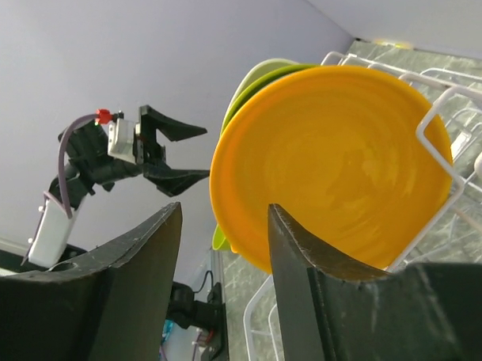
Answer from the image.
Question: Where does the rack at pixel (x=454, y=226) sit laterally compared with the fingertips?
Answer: 254 millimetres right

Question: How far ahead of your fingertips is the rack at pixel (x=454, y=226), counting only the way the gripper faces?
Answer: 94 millimetres

